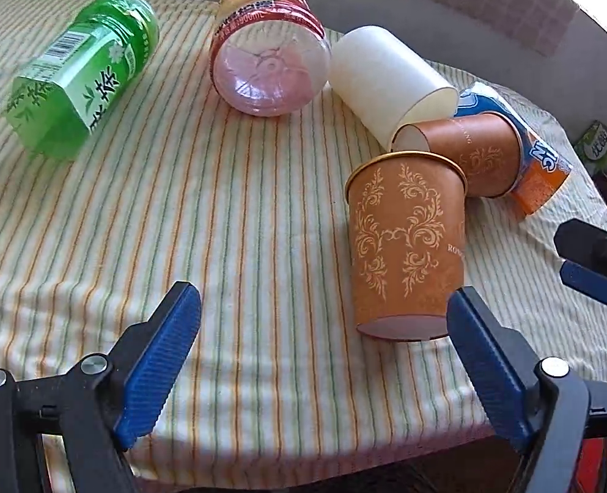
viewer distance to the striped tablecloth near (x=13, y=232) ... 16 cm
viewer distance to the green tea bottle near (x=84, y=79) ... 16 cm
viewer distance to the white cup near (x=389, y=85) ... 24 cm
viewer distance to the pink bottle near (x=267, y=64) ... 22 cm
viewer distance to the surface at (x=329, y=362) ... 18 cm
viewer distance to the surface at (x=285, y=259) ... 21 cm
